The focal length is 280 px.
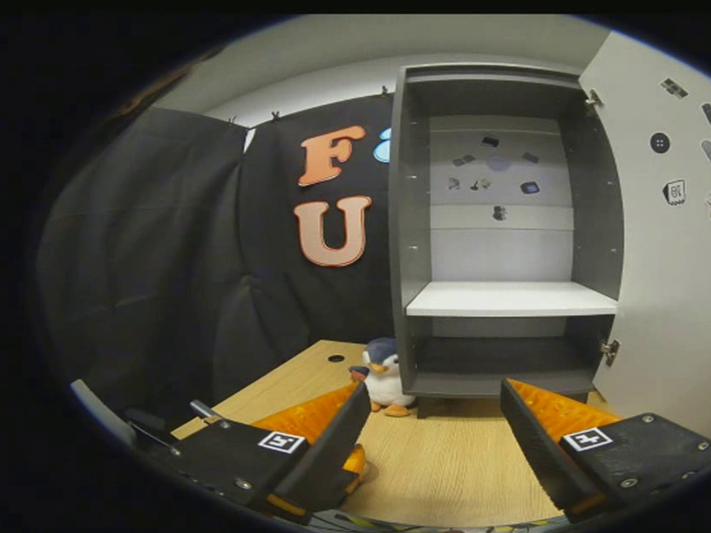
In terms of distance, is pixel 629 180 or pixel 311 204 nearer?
pixel 629 180

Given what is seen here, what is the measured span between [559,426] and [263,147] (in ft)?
3.66

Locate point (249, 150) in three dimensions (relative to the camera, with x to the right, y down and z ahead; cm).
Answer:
(-43.8, -49.4, 90.5)

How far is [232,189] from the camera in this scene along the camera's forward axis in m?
0.91

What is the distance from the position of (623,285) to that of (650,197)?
0.17 m

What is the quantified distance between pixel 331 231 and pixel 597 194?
2.529 ft

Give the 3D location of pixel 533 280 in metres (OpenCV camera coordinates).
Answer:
(0.438, 0.036, 0.568)

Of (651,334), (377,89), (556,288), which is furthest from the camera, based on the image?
(377,89)

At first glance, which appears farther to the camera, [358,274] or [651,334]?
[358,274]

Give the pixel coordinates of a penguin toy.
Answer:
[382,377]

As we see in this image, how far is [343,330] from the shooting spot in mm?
976

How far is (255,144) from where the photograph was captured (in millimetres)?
903

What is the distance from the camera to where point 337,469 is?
82mm

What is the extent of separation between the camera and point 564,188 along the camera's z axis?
0.51m

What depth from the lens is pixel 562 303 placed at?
0.34 metres

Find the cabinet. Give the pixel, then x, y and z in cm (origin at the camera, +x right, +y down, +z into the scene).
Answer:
(503,224), at (35.5, -12.4, 58.5)

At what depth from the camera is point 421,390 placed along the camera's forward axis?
46.5 cm

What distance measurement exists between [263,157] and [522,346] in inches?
43.35

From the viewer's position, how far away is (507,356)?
530 mm
